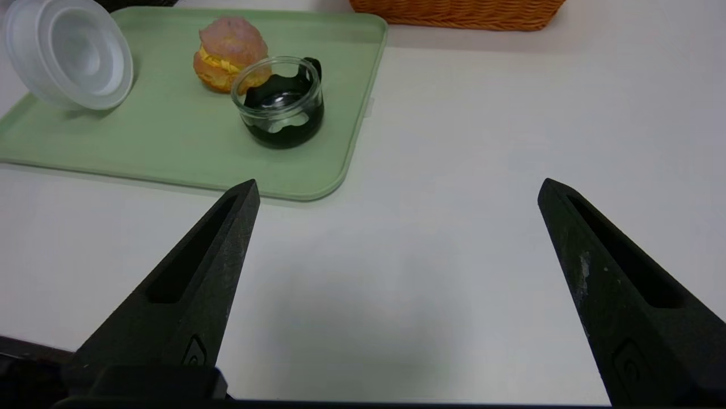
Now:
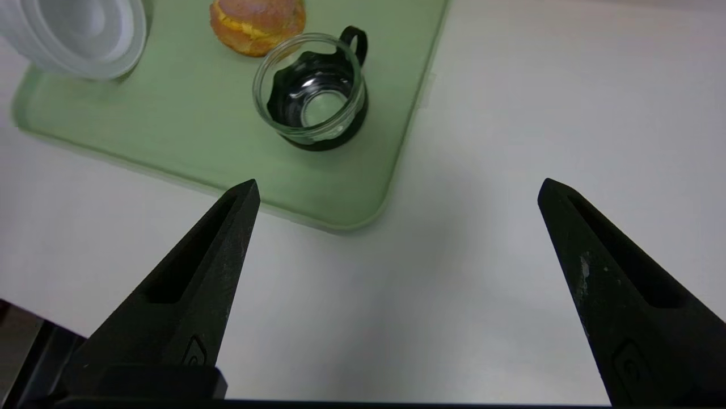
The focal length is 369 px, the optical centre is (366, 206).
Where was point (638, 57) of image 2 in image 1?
[515, 79]
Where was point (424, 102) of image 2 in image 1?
[368, 113]
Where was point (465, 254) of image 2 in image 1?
[412, 209]
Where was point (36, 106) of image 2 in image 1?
[13, 138]
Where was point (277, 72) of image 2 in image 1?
[250, 88]
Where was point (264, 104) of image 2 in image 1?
[240, 102]
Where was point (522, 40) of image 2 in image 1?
[435, 73]
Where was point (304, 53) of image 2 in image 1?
[272, 76]
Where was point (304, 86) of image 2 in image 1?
[272, 102]
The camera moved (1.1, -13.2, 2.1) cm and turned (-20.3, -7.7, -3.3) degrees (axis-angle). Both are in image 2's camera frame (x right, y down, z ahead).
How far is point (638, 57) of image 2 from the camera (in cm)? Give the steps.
Match in image 1: (515, 79)
Lens distortion: small
Corrected for the turn = (515, 79) rotated by (20.3, 7.7, 3.3) degrees = (634, -101)
Parallax in y = -101 - 57 = -158 px
Pixels from centre = -101 - 206 = -307 px
Depth = (focal length * move down - pixels from centre * move ahead) / parallax = (369 * (-13.2) - (-307) * 2.1) / (-158) = (-4870.8 - (-644.7)) / (-158) = -4226.1 / (-158) = 26.7 cm
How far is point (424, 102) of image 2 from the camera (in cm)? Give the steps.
Match in image 1: (368, 113)
Lens distortion: small
Corrected for the turn = (368, 113) rotated by (20.3, 7.7, 3.3) degrees = (434, -48)
Parallax in y = -48 - 102 = -150 px
Pixels from centre = -48 - 206 = -254 px
Depth = (focal length * move down - pixels from centre * move ahead) / parallax = (369 * (-13.2) - (-254) * 2.1) / (-150) = (-4870.8 - (-533.4)) / (-150) = -4337.4 / (-150) = 28.9 cm
